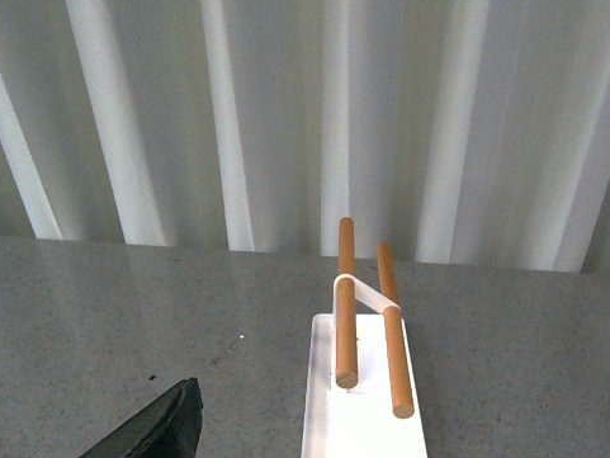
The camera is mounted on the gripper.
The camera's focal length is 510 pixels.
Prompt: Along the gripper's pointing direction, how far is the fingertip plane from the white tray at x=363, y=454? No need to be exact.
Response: 23 cm

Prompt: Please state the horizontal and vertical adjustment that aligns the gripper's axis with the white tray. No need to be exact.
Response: Left 0 cm / down 27 cm

